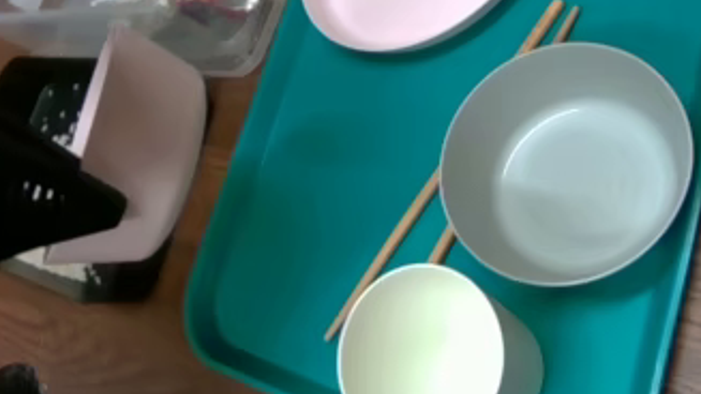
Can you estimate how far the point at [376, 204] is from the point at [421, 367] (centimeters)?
15.2

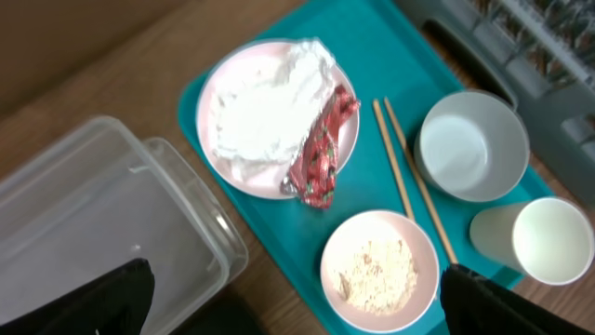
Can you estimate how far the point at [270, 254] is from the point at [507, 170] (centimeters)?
28.5

